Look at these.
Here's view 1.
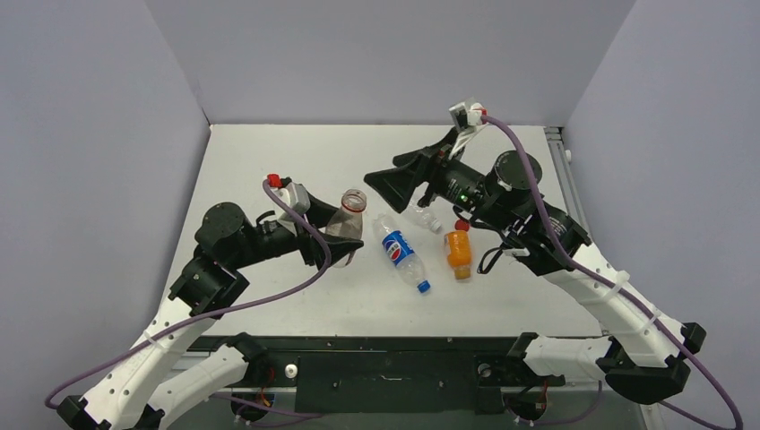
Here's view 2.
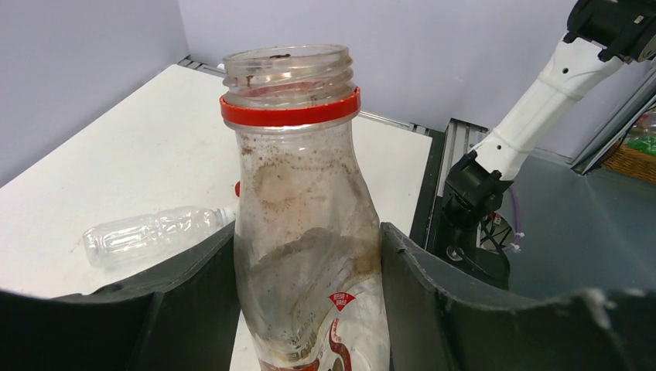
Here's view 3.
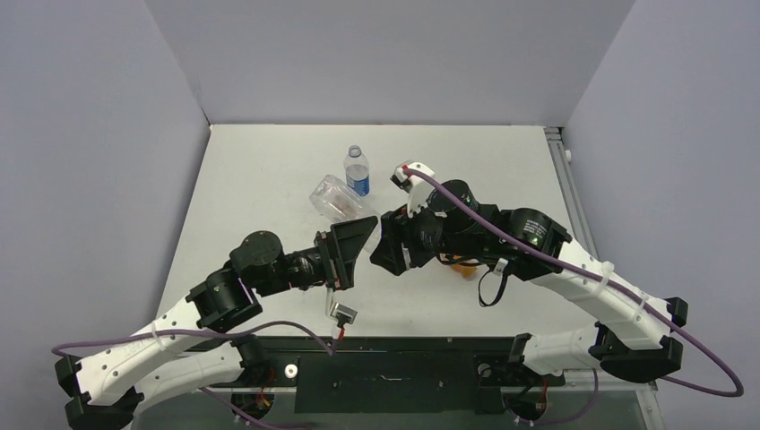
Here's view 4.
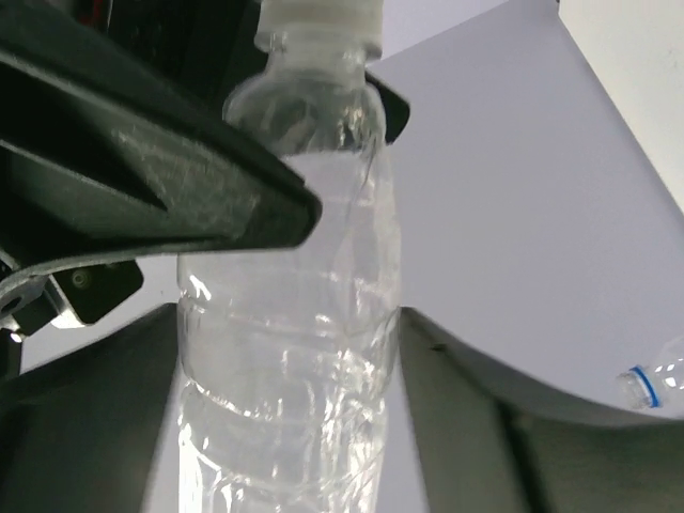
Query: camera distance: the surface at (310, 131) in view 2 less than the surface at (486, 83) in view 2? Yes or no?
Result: Yes.
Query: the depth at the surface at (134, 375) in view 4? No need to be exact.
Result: ~10 cm.
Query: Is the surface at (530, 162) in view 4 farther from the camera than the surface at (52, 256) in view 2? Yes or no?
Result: Yes.
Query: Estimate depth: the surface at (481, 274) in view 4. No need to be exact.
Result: ~74 cm.
